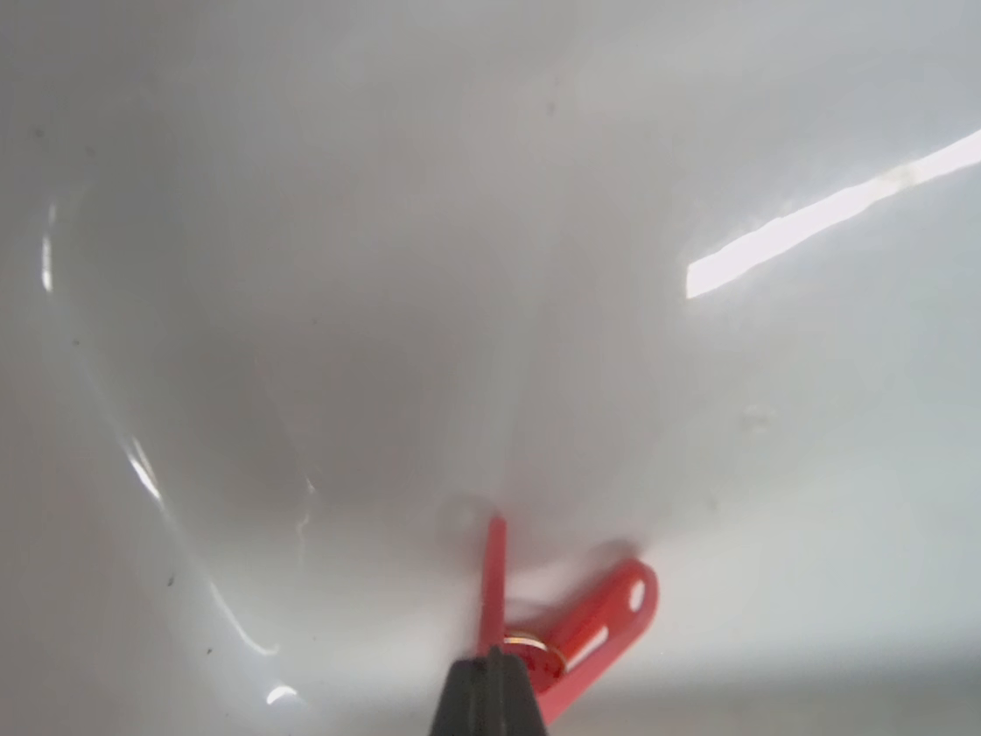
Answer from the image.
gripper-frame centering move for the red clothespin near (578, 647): right 2.8 cm / down 2.5 cm
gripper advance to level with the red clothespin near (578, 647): 2.0 cm
